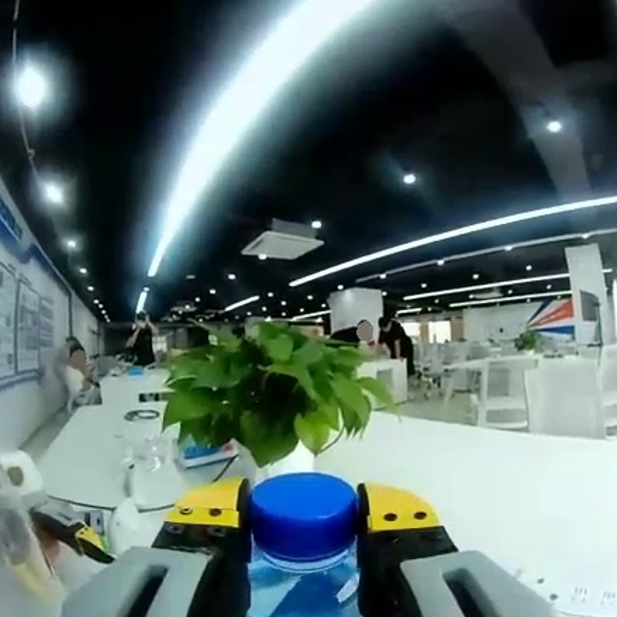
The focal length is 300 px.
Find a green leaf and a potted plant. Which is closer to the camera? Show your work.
Green leaf: at (365, 386), depth: about 46.9 cm
Potted plant: at (275, 388), depth: about 41.5 cm
Comparison: 41.5 < 46.9
Answer: potted plant
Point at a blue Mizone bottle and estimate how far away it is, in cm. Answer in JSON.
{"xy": [290, 555], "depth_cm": 7.7}
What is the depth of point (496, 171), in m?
2.309
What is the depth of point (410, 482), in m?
0.515
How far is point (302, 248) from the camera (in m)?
4.078
